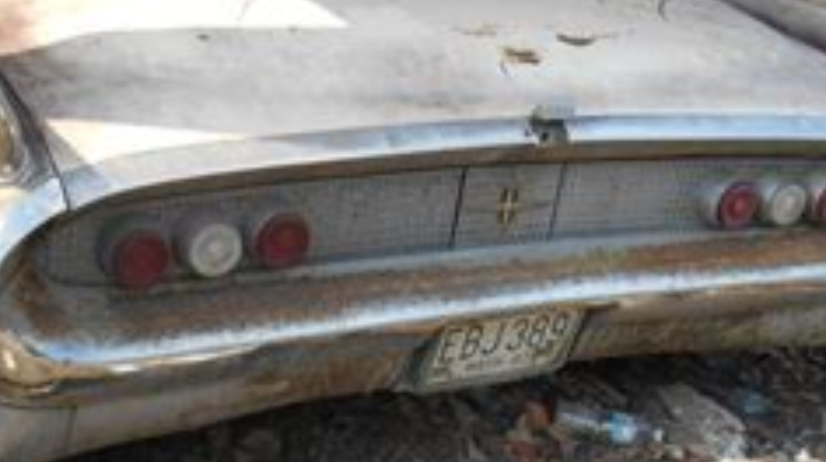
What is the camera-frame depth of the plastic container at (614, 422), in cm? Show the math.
Edge pixels: (553, 414), (661, 438)
Real size parallel to the image plane ~ 26.2 cm
Apparent size = sqrt((661 - 553)**2 + (438 - 414)**2) = 111 px
Focal length ~ 1440 px
Distance from the camera = focal length * real size / apparent size = 1440 * 26.2 / 111 = 339.9 cm
